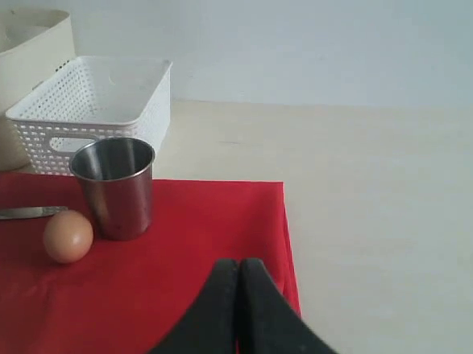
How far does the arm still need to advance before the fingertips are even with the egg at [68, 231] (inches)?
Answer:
about 8.6 in
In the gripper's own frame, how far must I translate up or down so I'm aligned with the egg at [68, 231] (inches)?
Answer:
down 3.9 in
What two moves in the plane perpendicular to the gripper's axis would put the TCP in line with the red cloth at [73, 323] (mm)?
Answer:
left 127 mm; down 150 mm
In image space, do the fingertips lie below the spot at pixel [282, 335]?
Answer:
no
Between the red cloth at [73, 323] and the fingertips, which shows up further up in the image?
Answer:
the fingertips
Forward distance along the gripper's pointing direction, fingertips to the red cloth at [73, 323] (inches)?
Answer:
about 6.3 in
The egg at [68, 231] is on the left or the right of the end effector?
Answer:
left
